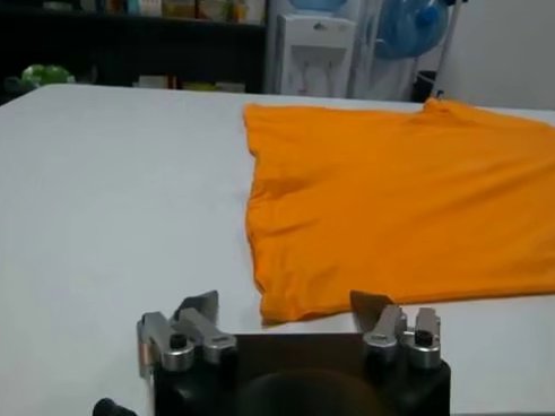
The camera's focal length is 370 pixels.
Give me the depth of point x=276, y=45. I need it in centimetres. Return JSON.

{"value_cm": 165.6}

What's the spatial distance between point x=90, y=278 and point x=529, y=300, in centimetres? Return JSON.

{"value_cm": 29.3}

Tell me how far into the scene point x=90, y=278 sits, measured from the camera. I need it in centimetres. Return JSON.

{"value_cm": 23.9}

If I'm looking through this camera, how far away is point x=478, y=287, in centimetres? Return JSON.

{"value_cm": 25.4}

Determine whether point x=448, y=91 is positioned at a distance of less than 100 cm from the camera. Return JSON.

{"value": false}

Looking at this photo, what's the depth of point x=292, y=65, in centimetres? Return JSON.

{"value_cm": 158.9}

